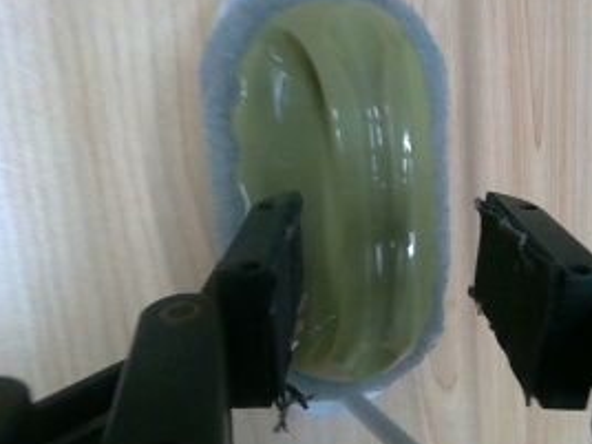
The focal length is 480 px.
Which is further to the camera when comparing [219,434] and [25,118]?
[25,118]

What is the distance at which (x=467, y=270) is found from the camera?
0.749ft

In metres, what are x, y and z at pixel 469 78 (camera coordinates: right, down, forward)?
(0.080, -0.066, 0.213)

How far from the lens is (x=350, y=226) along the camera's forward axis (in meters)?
0.102

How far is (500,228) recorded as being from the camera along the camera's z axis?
0.297ft

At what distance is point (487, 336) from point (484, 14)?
15.8 cm

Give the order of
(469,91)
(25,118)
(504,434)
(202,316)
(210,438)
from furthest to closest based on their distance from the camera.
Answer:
(504,434)
(469,91)
(25,118)
(202,316)
(210,438)

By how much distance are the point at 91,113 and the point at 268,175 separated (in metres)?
0.081

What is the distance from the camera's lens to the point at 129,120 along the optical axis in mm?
168

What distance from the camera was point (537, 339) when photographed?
0.075 meters

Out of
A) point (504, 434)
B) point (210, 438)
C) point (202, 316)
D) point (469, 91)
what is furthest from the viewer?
point (504, 434)

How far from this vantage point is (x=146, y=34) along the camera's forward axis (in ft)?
0.543

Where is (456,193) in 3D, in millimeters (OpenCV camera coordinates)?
(75, -13, 219)

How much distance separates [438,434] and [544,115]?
17.0 cm

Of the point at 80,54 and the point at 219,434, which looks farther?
the point at 80,54

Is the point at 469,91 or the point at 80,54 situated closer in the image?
the point at 80,54

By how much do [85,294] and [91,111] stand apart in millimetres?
62

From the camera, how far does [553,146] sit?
23.7 cm

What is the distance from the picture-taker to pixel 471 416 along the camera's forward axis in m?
0.243

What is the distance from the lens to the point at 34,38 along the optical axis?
0.509 feet

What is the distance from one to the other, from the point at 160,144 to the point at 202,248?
40 mm

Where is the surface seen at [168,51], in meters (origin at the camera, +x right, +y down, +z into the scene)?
(-0.043, -0.059, 0.168)

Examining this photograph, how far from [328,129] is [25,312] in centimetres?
12.6
